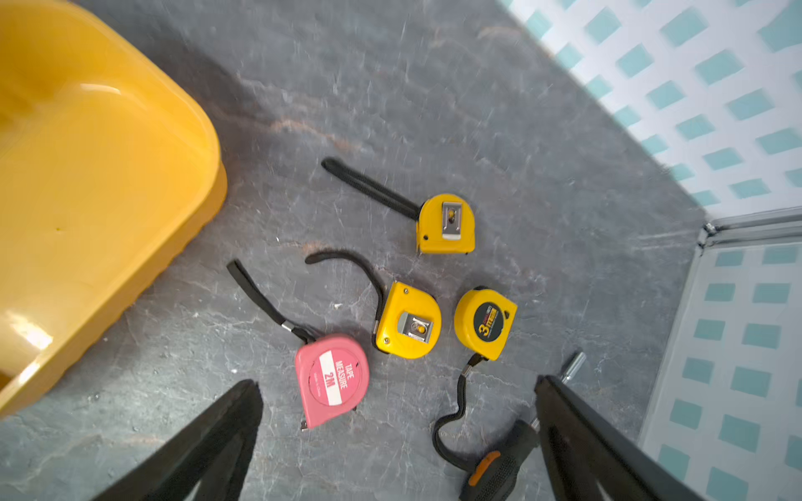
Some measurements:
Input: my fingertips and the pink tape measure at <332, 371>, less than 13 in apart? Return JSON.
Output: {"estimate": true}
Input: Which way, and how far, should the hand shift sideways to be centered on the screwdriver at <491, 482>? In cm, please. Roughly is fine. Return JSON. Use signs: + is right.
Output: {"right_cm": 9}
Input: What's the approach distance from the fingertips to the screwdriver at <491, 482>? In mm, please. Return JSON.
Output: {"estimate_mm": 76}
